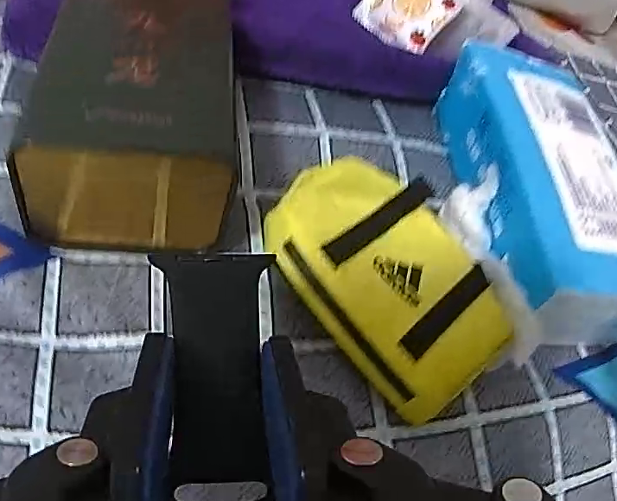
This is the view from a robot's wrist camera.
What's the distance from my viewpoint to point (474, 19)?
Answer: 32.7 centimeters
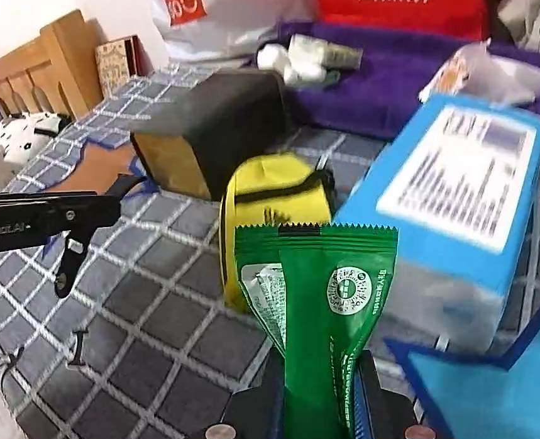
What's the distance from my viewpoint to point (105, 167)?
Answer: 39.7 centimeters
